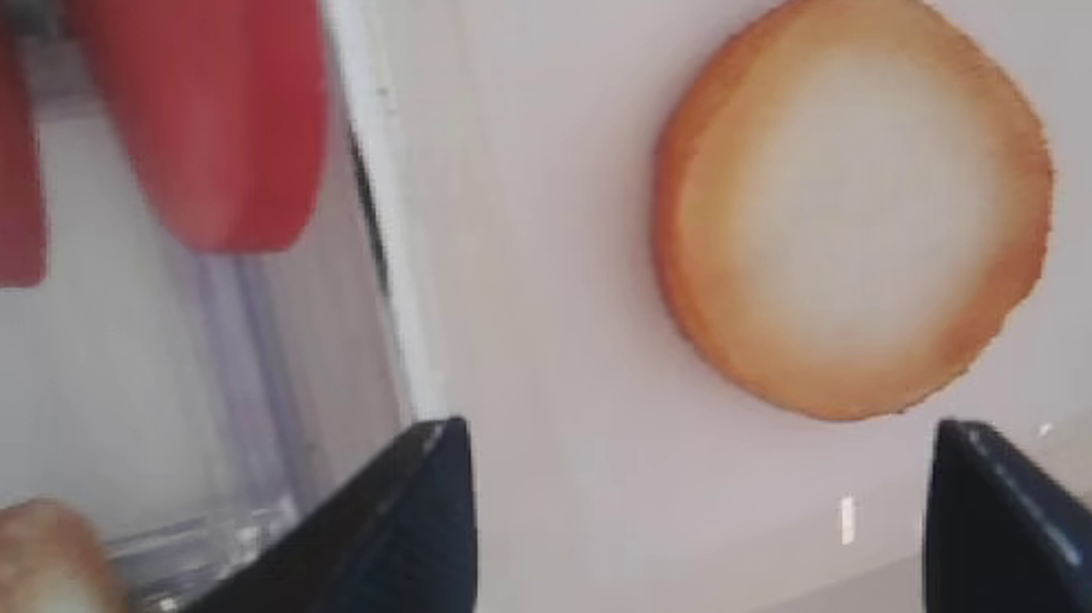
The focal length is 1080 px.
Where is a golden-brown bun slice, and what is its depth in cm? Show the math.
Pixel: (854, 167)
Edge pixels: (716, 368), (975, 45)
Span in the image = sqrt((975 - 716)^2 + (368 - 45)^2) = 414 px
Actual span: about 9.3 cm
Depth = focal length * actual span / span in the image = 1080 * 9.3 / 414 = 24.3 cm
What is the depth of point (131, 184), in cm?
19.1
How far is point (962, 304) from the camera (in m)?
0.252
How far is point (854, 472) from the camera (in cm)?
26.9
